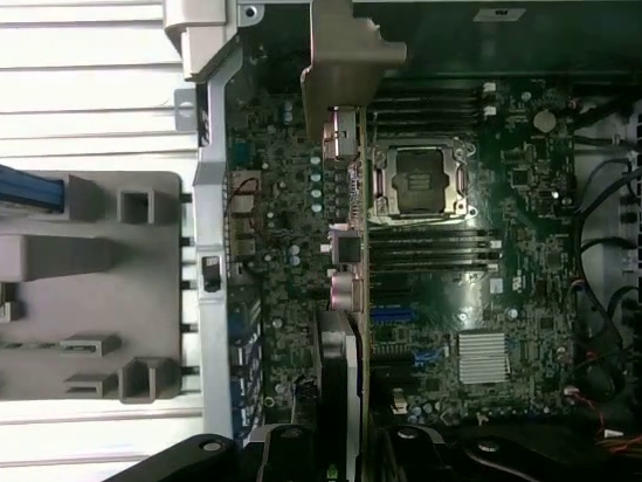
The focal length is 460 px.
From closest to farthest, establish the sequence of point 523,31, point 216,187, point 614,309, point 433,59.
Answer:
point 216,187 < point 523,31 < point 433,59 < point 614,309

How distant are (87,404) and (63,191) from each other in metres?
0.197

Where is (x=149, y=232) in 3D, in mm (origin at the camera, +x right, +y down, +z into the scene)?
(-156, -8, 418)

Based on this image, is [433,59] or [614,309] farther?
[614,309]

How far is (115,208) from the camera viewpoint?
0.416m

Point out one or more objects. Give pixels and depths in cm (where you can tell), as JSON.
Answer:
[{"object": "gpu", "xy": [344, 268]}, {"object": "socket", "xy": [420, 184], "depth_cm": 40.9}]

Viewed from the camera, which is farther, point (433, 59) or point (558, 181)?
point (558, 181)

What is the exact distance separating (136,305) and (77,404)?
0.109 metres

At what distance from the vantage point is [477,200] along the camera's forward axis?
1.354 ft

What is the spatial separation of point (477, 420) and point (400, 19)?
33.7 centimetres

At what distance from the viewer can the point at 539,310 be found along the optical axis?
414 millimetres

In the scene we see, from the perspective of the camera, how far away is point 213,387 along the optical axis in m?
0.255

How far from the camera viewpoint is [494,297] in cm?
41.3

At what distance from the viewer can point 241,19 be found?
0.857 ft

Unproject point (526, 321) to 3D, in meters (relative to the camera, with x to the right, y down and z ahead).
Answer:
(0.187, 0.073, 0.413)

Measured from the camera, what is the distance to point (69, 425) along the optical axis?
0.418 metres

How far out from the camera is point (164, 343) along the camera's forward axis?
417 mm

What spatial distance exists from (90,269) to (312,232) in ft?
0.622
